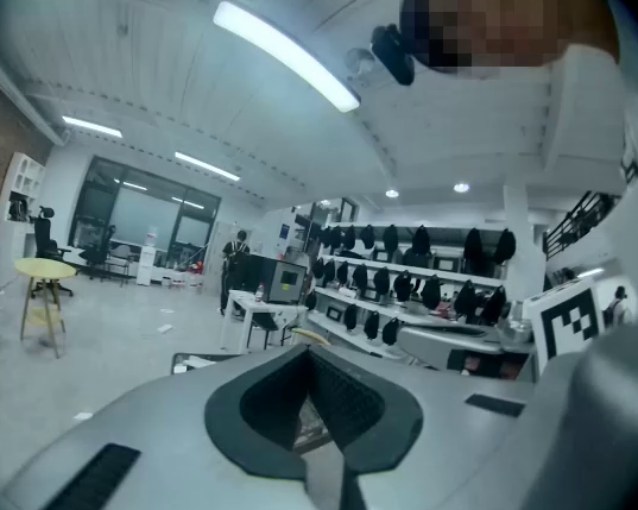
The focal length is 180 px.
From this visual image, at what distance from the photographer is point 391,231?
1653 mm

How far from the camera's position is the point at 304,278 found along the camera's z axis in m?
2.07

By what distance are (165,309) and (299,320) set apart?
222.8 cm

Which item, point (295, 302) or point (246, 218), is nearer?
point (295, 302)

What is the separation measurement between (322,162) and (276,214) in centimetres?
296.4

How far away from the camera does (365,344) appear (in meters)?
1.60

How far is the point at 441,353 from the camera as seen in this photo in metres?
0.13

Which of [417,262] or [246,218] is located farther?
[246,218]

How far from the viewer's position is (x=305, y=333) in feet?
4.84

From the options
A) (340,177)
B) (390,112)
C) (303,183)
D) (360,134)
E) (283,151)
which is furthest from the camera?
(303,183)

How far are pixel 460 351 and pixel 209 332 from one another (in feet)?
8.98

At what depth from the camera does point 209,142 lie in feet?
7.31

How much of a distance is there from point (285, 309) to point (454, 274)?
5.293 feet

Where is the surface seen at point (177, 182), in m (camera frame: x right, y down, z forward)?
(-3.413, -1.814, 3.452)

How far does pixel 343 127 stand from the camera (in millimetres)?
1839

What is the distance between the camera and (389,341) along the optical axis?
1.44 m

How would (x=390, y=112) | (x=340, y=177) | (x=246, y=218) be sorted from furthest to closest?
(x=246, y=218)
(x=340, y=177)
(x=390, y=112)

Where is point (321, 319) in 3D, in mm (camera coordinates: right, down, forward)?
(36, 782, 2106)

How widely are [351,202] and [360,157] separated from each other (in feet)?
18.67

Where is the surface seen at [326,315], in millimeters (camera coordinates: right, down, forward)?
(98, 780, 2233)

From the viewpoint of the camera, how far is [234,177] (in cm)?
285.8

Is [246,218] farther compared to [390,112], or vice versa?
[246,218]

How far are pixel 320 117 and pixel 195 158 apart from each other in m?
2.08
